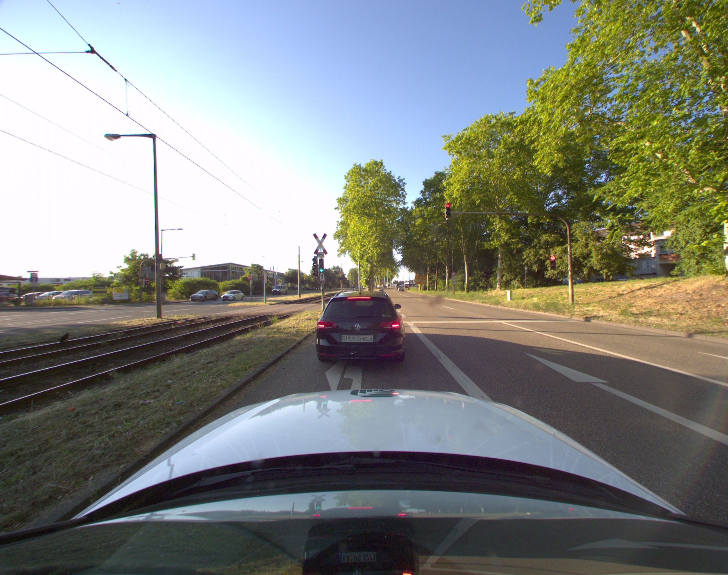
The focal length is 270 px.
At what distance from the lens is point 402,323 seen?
5387 mm

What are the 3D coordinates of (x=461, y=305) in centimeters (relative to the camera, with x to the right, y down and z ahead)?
(745, 154, 2187)

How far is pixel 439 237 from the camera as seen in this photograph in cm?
5617

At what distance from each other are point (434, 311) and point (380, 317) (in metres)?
12.6

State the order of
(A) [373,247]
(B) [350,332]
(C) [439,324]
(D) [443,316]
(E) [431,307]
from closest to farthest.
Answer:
(B) [350,332] < (C) [439,324] < (D) [443,316] < (E) [431,307] < (A) [373,247]

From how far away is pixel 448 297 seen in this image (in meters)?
34.1

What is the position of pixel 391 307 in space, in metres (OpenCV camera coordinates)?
(0.42, 0.40, 5.09)

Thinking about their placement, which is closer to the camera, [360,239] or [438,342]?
[438,342]

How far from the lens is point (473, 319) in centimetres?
1240

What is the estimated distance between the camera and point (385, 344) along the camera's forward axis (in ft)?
15.7

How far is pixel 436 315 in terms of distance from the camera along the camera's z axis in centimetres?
1434

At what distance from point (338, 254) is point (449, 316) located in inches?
2034

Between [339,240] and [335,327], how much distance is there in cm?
5829

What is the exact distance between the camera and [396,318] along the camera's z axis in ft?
15.9

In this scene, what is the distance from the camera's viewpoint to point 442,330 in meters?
9.19

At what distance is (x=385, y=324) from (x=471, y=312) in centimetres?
1236

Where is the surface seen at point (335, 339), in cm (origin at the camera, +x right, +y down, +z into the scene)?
(-61, 97, 498)

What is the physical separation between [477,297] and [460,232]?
55.2 feet

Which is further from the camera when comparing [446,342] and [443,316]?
[443,316]

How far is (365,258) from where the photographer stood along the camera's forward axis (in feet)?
125

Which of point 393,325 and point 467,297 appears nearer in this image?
point 393,325

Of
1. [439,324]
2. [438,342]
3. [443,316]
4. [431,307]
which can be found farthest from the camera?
[431,307]

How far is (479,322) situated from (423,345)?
17.6 feet
